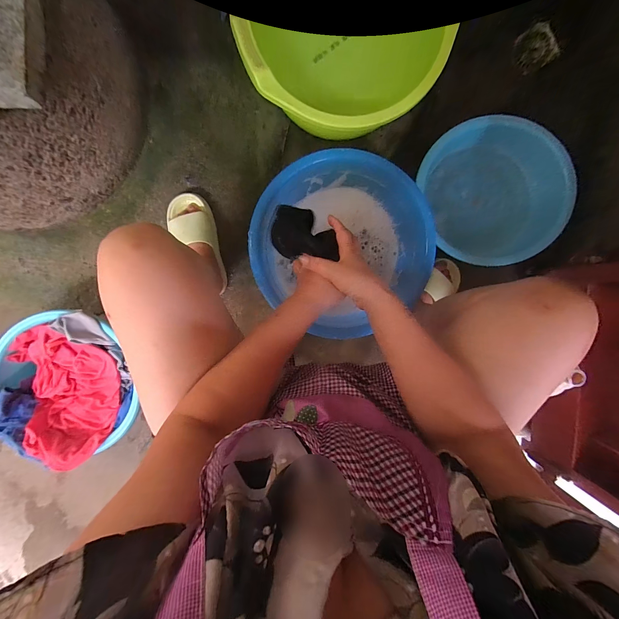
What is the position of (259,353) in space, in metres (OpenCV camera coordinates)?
(-0.058, 0.051, 0.335)

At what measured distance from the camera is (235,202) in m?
0.724

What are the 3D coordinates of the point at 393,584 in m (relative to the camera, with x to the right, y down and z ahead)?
(0.049, 0.159, 0.167)

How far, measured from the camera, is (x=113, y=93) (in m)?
0.552

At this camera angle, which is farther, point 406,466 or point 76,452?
point 76,452

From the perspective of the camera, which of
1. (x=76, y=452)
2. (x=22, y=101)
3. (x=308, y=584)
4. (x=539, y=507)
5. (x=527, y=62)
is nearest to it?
(x=308, y=584)

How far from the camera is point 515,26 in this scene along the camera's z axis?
705mm

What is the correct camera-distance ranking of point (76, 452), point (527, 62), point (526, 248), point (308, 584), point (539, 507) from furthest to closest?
point (527, 62), point (526, 248), point (76, 452), point (539, 507), point (308, 584)

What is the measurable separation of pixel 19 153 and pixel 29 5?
9.05 inches

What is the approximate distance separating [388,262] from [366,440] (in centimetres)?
55.6

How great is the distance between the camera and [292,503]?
0.189 m

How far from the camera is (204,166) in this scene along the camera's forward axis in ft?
2.301

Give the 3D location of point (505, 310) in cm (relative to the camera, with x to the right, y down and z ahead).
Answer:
(24.6, 0.1, 36.1)

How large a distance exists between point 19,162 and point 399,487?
718mm

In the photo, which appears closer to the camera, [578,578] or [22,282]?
[578,578]

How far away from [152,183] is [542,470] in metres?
1.120

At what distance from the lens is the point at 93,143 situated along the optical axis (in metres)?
0.559

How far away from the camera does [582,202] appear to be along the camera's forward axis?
2.321 feet

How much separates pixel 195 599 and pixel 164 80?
889mm

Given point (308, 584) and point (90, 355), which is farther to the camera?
point (90, 355)

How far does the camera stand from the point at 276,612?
0.143m

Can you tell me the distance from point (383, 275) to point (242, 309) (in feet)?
1.242

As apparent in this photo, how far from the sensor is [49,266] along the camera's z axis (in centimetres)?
71.2
